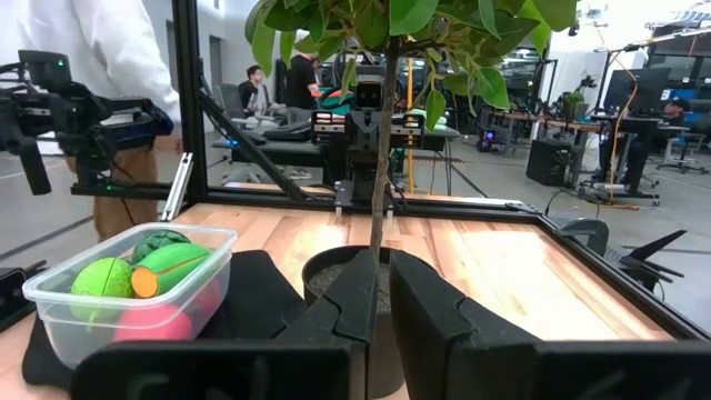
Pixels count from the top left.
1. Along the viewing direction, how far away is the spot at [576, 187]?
3.725 m
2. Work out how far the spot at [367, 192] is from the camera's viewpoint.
0.756 m
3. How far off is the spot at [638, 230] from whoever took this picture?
2.759 m
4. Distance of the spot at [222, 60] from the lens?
4.043 m
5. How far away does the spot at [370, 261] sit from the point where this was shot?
0.095 m
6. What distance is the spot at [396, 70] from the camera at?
0.249 m
